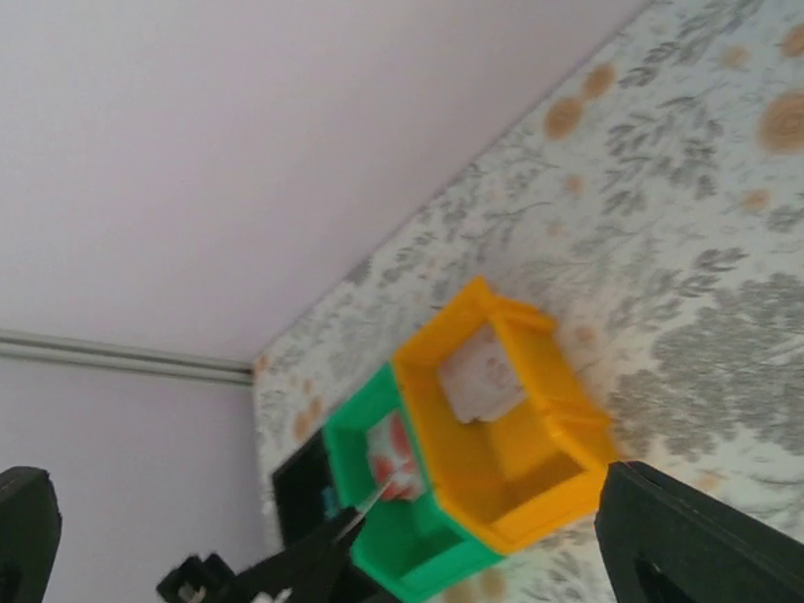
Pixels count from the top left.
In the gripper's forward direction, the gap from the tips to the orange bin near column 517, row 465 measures 30.9 centimetres.
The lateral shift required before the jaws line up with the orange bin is 15.3 centimetres right.
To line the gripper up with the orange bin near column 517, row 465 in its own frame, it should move 15.3 centimetres right and 26.9 centimetres down.
